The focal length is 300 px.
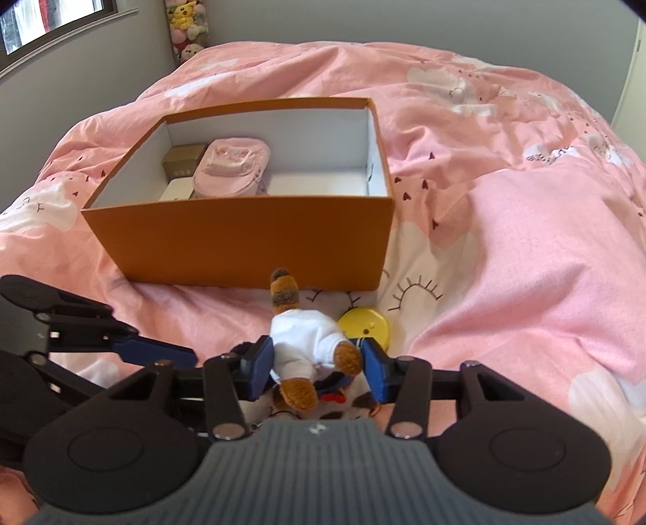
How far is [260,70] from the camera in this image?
1.545 feet

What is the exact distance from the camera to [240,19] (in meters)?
1.44

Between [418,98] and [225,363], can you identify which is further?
[418,98]

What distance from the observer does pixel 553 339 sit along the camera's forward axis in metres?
0.18

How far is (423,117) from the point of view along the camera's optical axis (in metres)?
0.42

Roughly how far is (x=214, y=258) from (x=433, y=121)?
401mm

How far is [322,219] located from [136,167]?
0.26m

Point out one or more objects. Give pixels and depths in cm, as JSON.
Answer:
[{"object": "pink pouch", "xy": [232, 168], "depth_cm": 34.5}, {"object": "white shirt", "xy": [301, 343], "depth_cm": 14.2}, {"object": "brown carton", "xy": [184, 160], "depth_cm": 36.7}, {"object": "open orange box", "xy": [242, 238], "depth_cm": 24.7}, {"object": "white carton", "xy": [176, 190], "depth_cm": 36.8}, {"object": "yellow disc", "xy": [365, 325], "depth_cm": 27.8}]

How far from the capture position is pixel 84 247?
315mm

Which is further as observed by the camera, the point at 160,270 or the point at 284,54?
the point at 284,54

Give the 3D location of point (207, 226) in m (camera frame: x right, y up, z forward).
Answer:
(-0.092, 0.037, 0.238)

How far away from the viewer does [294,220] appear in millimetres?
228

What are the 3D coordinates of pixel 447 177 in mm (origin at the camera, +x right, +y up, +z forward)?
(180, 131, 381)

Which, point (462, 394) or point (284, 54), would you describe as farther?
point (284, 54)

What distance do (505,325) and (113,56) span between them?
1.98 m

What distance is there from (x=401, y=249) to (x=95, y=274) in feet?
1.21

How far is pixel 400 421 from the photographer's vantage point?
0.06 metres

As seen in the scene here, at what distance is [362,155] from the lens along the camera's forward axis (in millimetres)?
402
